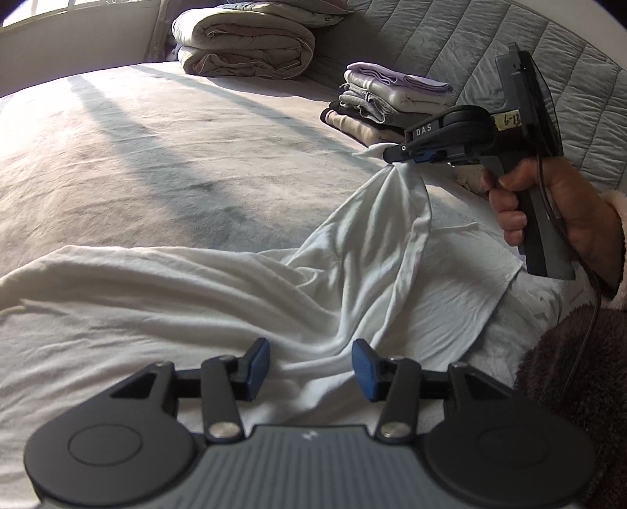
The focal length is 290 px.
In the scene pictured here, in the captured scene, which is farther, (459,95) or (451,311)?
(459,95)

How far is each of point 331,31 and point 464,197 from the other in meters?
1.028

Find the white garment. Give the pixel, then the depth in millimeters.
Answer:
(220, 297), 172 millimeters

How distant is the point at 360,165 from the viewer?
438 millimetres

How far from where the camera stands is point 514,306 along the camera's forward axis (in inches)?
10.81

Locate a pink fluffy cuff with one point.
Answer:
(621, 297)

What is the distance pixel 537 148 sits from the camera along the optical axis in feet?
0.516

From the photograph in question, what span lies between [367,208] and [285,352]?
0.138m

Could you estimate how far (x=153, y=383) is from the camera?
0.259ft

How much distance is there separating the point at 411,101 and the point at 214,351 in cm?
55.6

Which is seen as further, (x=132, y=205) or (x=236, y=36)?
(x=236, y=36)

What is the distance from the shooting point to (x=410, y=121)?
50.0 centimetres

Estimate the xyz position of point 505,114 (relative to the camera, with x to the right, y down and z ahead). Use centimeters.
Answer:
(15.7, -12.9, 16.8)

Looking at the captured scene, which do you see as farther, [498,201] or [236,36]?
[236,36]

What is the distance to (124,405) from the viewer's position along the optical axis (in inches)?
2.39

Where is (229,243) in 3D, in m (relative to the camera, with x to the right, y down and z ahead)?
(-0.065, -0.026, 0.231)

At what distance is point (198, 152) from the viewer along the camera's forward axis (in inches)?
13.37

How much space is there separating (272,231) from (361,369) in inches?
6.52

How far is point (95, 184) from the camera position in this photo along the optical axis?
0.793 feet

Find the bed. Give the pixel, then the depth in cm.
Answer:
(156, 165), 29.4 cm

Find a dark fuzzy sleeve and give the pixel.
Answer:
[580,378]
